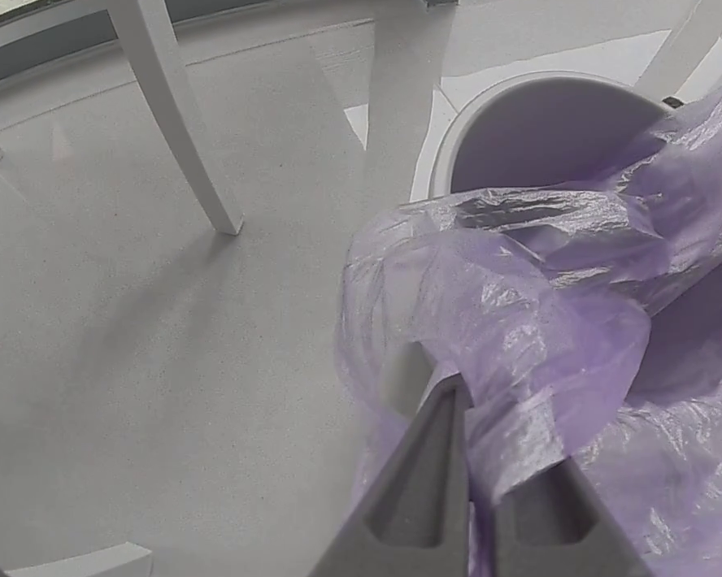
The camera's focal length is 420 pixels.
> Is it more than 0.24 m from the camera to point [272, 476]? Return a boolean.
true
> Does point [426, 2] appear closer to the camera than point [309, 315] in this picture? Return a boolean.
false
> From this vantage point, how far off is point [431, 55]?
0.542 m
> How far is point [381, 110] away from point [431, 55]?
0.135 m
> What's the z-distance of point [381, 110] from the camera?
0.507 m
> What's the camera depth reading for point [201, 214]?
0.455 m
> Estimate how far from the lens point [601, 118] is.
0.250 m
